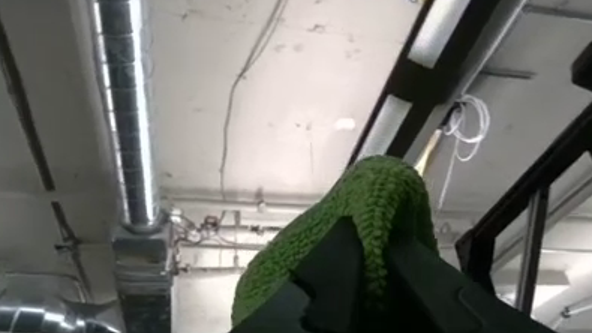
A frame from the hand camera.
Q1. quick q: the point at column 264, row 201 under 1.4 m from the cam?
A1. no

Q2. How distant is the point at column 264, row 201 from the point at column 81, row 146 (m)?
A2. Best guess: 1.07 m.

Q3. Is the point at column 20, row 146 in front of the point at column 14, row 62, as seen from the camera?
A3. no

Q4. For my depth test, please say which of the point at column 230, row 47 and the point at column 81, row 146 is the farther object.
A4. Probably the point at column 81, row 146.

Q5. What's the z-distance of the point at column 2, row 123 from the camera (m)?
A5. 2.35 m from the camera.

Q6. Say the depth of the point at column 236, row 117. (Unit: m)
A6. It's 2.44 m away.

